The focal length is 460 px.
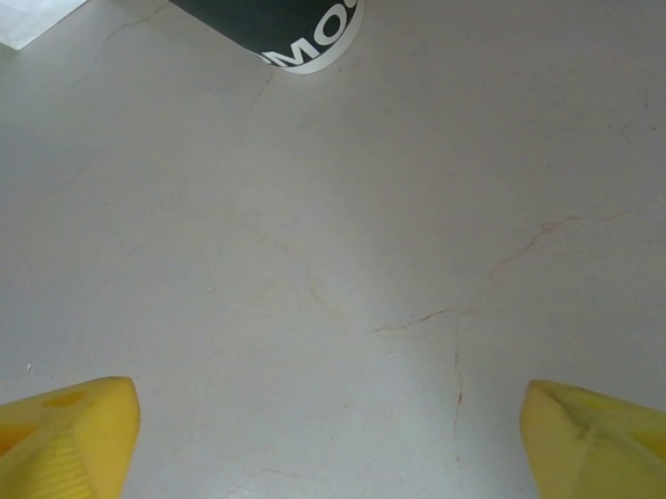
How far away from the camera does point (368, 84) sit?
0.725ft

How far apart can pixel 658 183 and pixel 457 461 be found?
0.127 metres

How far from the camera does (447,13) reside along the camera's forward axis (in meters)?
0.207

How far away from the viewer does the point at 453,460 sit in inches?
7.20

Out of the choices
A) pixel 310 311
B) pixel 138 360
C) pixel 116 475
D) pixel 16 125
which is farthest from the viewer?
pixel 16 125

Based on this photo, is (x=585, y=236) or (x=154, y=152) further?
(x=154, y=152)

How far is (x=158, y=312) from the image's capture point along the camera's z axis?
0.874ft

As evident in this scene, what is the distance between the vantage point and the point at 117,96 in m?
0.311

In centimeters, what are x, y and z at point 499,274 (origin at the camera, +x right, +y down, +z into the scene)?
(6.6, 1.0, 18.3)

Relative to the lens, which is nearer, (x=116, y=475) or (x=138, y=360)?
(x=116, y=475)

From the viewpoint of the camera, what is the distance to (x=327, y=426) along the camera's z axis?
0.209 metres

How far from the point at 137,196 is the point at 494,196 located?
0.709 ft

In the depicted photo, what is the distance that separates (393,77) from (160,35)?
0.178 meters

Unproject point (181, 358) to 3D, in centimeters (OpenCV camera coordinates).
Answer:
(-8.4, 6.0, 25.3)

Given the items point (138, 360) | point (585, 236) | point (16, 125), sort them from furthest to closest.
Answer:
point (16, 125) > point (138, 360) > point (585, 236)

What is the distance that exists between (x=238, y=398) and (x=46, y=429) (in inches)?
6.73

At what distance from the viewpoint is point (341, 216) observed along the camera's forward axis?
8.61 inches

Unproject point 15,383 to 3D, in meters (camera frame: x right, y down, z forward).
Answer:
(-0.228, 0.096, 0.322)

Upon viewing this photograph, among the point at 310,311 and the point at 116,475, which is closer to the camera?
the point at 116,475

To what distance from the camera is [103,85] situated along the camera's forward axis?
0.320 meters

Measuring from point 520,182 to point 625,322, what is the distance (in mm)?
63

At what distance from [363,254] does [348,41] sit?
0.108 m

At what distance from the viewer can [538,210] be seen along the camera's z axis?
179 millimetres
